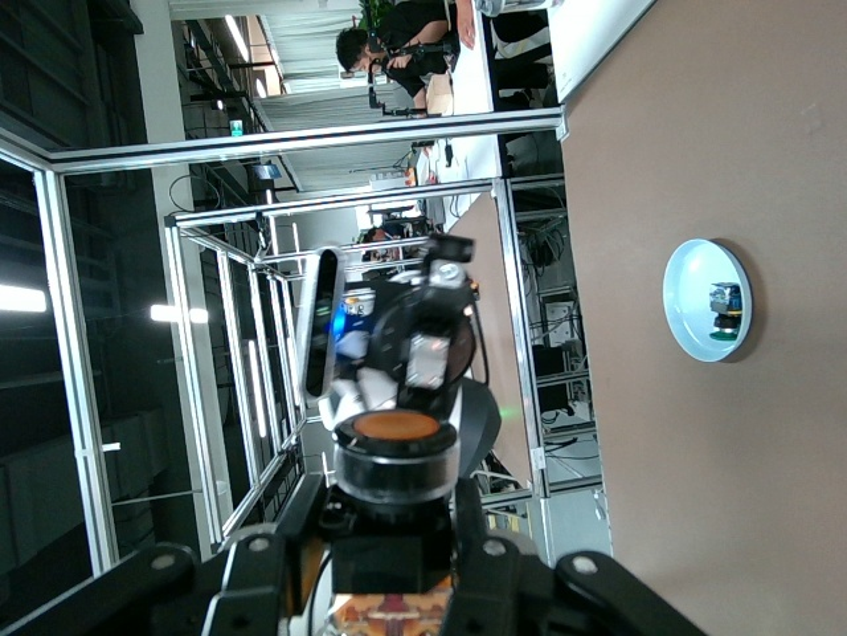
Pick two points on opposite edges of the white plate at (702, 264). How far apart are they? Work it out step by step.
Physical size ≈ 17.9 cm
Opposite edges: (708, 240), (708, 361)
Size in pixels = 361 − 240 = 121 px
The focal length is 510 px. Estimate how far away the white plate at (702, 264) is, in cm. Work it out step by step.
Depth = focal length × physical size / size in pixels = 510 × 17.9 / 121 = 75.4 cm
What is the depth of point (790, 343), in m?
0.63
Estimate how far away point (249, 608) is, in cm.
9.0
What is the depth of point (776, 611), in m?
0.71
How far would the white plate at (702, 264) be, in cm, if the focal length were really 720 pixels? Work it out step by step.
Depth = focal length × physical size / size in pixels = 720 × 17.9 / 121 = 106.5 cm
